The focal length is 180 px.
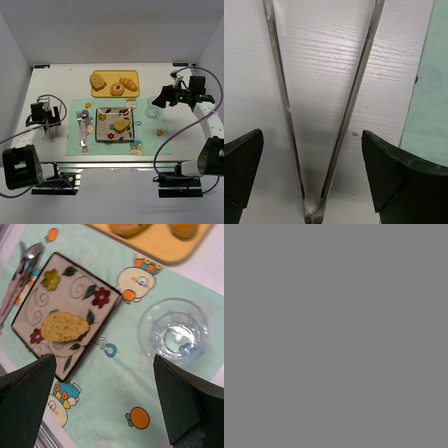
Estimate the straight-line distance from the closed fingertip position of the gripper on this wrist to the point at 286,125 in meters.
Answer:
0.05

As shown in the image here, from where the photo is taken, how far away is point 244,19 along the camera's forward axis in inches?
6.60

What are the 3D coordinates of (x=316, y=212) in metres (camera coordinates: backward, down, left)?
(-0.200, 0.112, 0.021)

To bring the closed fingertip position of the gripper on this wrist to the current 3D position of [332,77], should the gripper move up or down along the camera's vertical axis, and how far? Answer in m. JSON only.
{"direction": "up", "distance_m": 0.052}

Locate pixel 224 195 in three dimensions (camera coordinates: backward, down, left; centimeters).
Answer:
(-8.6, 4.2, 5.6)

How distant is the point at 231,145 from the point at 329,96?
10.5 centimetres

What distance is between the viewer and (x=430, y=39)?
0.18 m

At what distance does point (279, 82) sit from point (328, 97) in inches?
2.03

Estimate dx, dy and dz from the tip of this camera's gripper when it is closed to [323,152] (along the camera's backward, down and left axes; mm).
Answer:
(-43, 24, -6)

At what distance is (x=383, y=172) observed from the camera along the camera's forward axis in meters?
0.10

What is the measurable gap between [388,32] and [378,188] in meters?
0.14

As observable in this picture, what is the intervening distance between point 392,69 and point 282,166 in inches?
5.84

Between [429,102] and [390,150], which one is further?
[429,102]

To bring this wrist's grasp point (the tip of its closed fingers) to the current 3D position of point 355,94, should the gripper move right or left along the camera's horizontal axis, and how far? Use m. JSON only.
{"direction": "right", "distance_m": 0.039}

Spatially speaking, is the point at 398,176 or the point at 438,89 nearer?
the point at 398,176

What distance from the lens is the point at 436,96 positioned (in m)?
0.19

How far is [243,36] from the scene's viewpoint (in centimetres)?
17.0

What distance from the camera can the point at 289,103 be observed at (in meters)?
0.18

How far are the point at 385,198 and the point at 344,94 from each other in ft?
0.35

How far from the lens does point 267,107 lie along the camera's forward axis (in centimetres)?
18.0

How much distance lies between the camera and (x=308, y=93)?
0.596ft

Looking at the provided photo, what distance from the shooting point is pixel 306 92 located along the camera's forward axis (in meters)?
0.18

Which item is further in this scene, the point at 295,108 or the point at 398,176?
the point at 295,108

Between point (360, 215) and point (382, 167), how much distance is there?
0.13m

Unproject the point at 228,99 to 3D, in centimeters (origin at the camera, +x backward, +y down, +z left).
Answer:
(-17.6, -1.3, 11.0)
